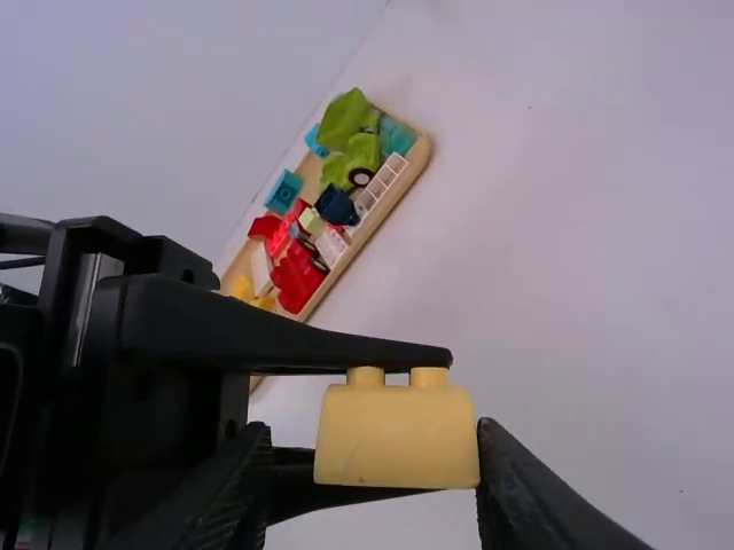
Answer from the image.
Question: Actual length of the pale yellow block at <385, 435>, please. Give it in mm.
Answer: 32

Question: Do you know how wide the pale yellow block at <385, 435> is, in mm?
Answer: 22

